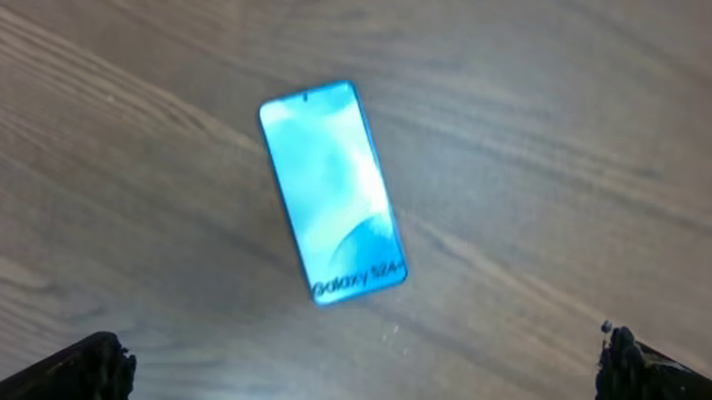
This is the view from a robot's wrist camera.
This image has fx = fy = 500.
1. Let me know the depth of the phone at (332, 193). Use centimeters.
The camera is 37.4 cm from the phone at (332, 193).
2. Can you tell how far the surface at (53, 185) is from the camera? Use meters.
0.371 m.
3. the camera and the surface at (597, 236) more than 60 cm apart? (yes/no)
No.
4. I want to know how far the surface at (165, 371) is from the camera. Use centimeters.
Maybe 38.3 cm.
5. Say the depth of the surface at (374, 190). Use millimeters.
It's roughly 376 mm from the lens.
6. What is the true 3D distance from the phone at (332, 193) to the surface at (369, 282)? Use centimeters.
They're about 7.3 cm apart.
